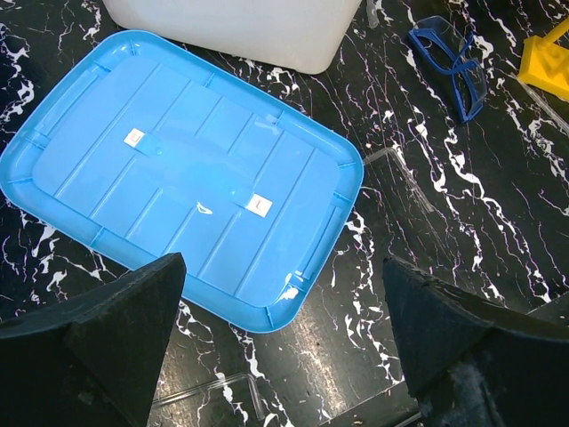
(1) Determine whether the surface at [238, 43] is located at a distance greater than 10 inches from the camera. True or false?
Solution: True.
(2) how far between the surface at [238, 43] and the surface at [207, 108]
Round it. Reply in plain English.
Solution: A straight line from the surface at [238, 43] to the surface at [207, 108] would be 3 inches long.
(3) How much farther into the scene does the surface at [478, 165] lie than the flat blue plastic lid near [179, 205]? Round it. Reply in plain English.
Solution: The difference in camera distance, the surface at [478, 165] minus the flat blue plastic lid near [179, 205], is 3 inches.
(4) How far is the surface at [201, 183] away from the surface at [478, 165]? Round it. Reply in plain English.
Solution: From the surface at [201, 183] to the surface at [478, 165] it is 14 inches.
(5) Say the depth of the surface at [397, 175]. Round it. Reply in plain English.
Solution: The range from the camera to the surface at [397, 175] is 17 inches.
